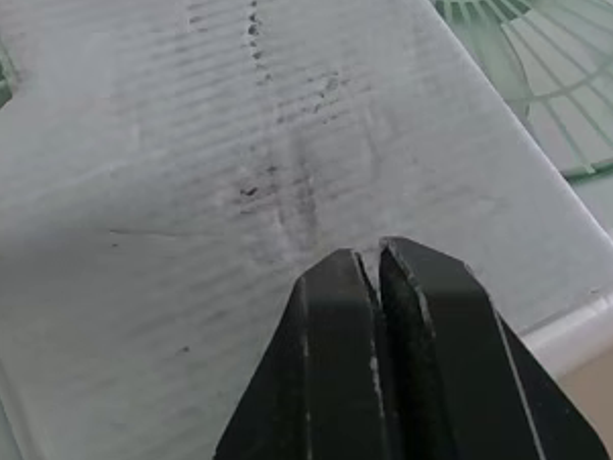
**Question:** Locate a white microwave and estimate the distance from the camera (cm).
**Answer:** The camera can't see the white microwave from here.

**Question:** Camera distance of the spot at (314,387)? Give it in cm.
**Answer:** 7.1 cm

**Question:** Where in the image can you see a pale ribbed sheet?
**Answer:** (165,53)

